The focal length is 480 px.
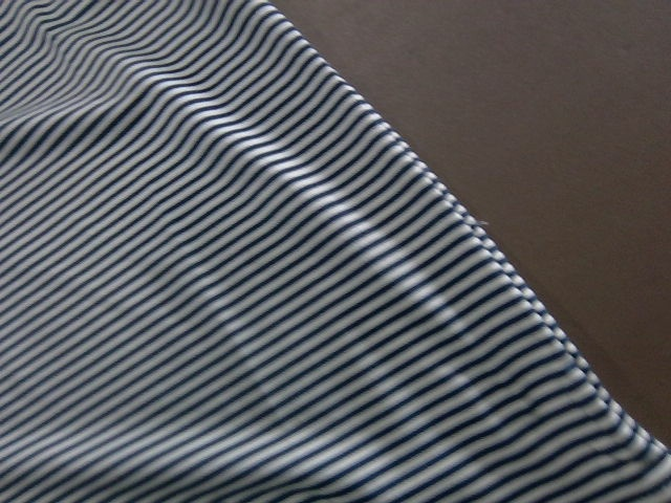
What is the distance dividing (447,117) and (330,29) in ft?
0.239

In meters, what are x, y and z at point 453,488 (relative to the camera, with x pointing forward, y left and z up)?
(0.189, -0.045, -0.093)

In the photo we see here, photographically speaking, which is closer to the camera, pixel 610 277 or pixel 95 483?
pixel 610 277

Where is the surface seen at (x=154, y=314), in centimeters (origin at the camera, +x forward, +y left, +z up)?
(22.8, 8.5, -3.1)

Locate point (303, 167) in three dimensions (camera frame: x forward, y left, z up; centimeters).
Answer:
(22.3, 1.5, 3.8)

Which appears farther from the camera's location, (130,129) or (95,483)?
(130,129)

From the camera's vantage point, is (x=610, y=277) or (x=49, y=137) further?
(x=49, y=137)

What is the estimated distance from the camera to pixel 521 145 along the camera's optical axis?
20.7 centimetres

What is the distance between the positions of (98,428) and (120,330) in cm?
4.5

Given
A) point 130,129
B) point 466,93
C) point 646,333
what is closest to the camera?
point 646,333

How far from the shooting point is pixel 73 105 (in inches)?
10.01

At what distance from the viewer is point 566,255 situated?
19.7 centimetres

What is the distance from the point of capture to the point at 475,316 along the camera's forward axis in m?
0.196

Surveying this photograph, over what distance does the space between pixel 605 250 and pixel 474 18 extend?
4.62 inches

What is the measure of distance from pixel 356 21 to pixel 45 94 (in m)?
0.172

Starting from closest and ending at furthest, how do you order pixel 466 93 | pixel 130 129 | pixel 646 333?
pixel 646 333 < pixel 466 93 < pixel 130 129

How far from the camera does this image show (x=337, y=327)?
207 mm

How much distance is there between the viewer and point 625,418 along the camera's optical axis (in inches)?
7.10

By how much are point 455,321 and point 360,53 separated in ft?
0.430

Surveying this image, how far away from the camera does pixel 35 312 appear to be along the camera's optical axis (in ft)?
0.795

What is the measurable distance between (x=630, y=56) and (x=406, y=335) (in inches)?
5.92

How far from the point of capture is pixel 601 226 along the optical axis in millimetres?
196

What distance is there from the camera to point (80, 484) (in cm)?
21.8
